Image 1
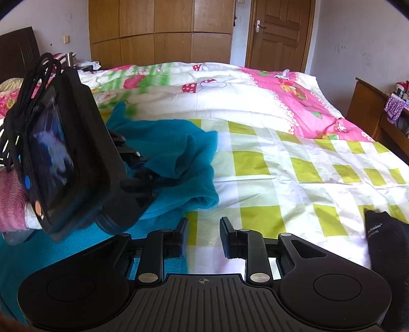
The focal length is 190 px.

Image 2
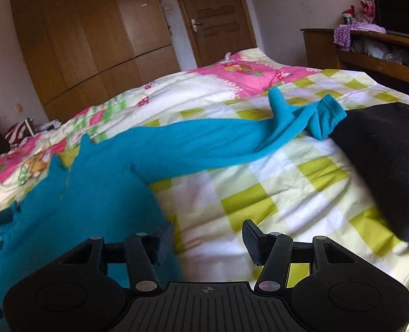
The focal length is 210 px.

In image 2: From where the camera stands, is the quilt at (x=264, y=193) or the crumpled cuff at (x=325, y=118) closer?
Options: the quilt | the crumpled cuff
the quilt
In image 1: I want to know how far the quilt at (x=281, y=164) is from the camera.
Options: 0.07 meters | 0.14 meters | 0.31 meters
0.31 meters
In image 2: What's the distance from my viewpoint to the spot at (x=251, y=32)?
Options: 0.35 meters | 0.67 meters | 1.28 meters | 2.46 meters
2.46 meters
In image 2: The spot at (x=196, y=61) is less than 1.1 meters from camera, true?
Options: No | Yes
No
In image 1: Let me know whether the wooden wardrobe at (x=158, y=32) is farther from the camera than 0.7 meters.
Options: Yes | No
Yes
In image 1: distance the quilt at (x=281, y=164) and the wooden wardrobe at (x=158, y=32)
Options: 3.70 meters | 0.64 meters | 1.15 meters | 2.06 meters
2.06 meters
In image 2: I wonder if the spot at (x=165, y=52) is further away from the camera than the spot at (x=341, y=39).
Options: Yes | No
Yes
